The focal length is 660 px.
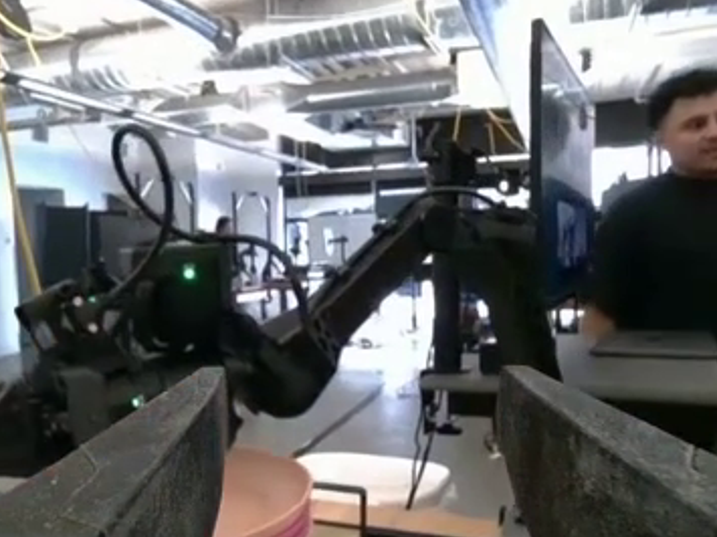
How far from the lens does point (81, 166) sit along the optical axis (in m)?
4.980

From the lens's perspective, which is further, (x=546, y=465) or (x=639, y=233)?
(x=639, y=233)

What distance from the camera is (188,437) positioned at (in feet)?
0.259

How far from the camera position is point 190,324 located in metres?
0.437

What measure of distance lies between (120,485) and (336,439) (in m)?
3.482

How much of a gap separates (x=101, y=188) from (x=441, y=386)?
4.570 meters

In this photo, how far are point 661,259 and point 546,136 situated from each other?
0.514 meters

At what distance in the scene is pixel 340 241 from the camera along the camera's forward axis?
482.4 cm

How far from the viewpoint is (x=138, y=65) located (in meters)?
4.128

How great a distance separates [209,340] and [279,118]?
4541 mm

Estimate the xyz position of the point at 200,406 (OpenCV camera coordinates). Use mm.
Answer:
(-21, 19, 86)

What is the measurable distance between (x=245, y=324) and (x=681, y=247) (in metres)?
1.120

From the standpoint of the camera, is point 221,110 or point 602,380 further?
point 221,110

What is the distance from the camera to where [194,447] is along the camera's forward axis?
0.081 m

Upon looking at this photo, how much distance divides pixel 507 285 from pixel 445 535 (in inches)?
13.82

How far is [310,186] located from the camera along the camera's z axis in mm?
4844

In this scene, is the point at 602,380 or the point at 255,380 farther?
the point at 602,380

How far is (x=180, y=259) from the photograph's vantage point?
433 mm

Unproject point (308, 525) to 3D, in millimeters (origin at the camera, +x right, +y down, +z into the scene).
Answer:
(-32, 162, 403)

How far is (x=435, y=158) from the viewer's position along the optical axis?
112.4 cm

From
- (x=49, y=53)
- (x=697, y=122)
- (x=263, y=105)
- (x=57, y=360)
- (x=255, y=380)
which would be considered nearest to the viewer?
(x=57, y=360)

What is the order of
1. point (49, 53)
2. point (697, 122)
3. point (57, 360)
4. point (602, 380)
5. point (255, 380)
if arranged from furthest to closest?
1. point (49, 53)
2. point (697, 122)
3. point (602, 380)
4. point (255, 380)
5. point (57, 360)

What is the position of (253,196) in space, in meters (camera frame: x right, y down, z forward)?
(-0.785, -0.523, 4.794)
